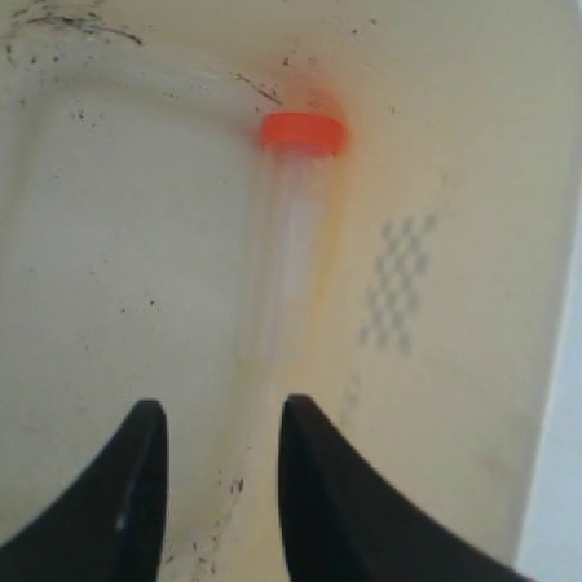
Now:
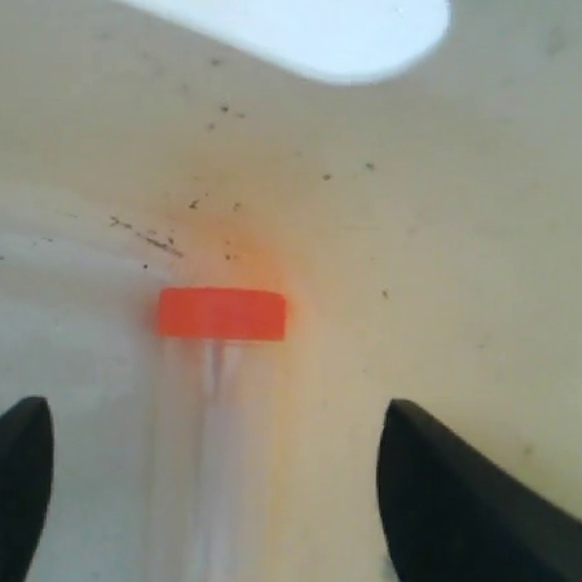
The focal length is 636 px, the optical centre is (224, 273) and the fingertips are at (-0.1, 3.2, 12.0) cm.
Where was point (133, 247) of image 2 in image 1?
[250, 96]
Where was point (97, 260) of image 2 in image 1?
[227, 102]
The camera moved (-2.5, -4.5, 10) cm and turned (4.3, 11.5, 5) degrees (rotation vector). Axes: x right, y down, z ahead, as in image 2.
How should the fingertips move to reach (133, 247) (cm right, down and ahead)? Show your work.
Same point in image 1: (250, 96)
Lens distortion: small
Without the rotation = (250, 96) rotated by (-4.3, -11.5, -5) degrees = (109, 148)
Parallax in y = 148 - 247 = -99 px
Pixels from centre = 148 - 273 = -125 px
Depth = (focal length × move down - pixels from centre × move ahead) / parallax = (636 × (-4.5) - (-125) × 10) / (-99) = (-2862 - (-1250)) / (-99) = -1612 / (-99) = 16.3 cm
Right of the camera = (x - centre x) × depth / focal length = (133 - 224) × 16.3 / 636 = -2.3 cm
Down from the camera = (y - centre y) × depth / focal length = (247 - 273) × 16.3 / 636 = -0.7 cm
From the fingertips = (right, down, depth) - fingertips = (-2.3, -0.7, 16.3) - (-0.1, 3.2, 12.0) = (-2.2, -3.9, 4.3) cm
Between the fingers? no
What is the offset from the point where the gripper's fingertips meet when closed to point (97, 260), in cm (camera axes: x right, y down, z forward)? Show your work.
Same point in image 1: (227, 102)
Lens distortion: small
Without the rotation = (227, 102) rotated by (-4.3, -11.5, -5) degrees = (86, 155)
Parallax in y = 155 - 260 = -105 px
Pixels from centre = 155 - 273 = -118 px
Depth = (focal length × move down - pixels from centre × move ahead) / parallax = (636 × (-4.5) - (-118) × 10) / (-105) = (-2862 - (-1180)) / (-105) = -1682 / (-105) = 16.0 cm
Right of the camera = (x - centre x) × depth / focal length = (97 - 224) × 16.0 / 636 = -3.2 cm
Down from the camera = (y - centre y) × depth / focal length = (260 - 273) × 16.0 / 636 = -0.3 cm
From the fingertips = (right, down, depth) - fingertips = (-3.2, -0.3, 16.0) - (-0.1, 3.2, 12.0) = (-3.1, -3.5, 4.0) cm
Between the fingers? no
